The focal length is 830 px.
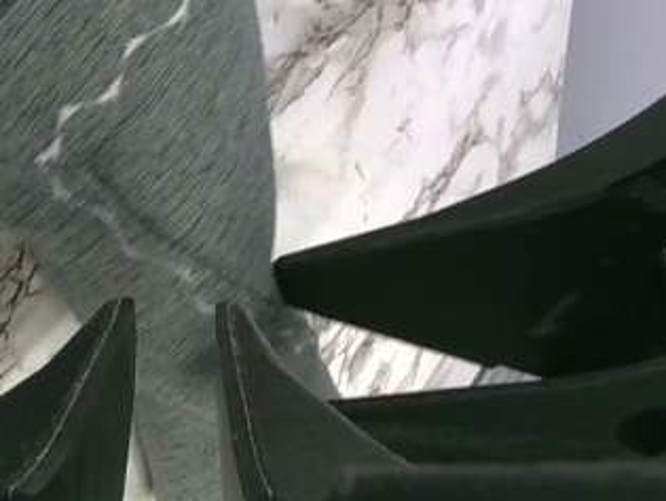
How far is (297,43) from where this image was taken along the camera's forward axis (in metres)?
0.28

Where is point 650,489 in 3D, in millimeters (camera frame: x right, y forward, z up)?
(12, 36, -9)

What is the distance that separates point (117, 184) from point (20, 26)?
0.132 ft

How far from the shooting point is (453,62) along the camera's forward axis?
405 millimetres

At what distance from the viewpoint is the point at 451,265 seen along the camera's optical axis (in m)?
0.20

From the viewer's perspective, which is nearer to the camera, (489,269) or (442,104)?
(489,269)

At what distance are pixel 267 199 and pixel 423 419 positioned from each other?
0.07 m

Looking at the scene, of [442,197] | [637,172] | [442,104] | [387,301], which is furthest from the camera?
[442,197]

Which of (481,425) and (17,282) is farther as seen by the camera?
(17,282)

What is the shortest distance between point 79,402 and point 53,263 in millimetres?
99

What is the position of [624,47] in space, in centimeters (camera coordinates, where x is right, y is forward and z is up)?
(19.7, 59.3, 13.9)

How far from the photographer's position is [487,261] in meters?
0.20

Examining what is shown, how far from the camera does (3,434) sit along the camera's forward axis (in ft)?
0.27

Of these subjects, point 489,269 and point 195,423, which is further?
point 195,423

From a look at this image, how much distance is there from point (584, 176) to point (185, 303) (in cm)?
9.4

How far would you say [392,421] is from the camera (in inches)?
6.34

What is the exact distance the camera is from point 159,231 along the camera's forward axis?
0.18 metres

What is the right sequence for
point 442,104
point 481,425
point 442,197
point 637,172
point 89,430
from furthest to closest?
1. point 442,197
2. point 442,104
3. point 637,172
4. point 481,425
5. point 89,430

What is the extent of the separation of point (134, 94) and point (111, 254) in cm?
4.0

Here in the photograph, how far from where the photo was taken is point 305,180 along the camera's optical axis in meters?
0.31

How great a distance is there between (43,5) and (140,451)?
0.523ft

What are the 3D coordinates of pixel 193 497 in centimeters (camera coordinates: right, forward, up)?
(-4.3, 25.3, -7.6)

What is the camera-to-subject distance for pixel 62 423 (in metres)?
0.09
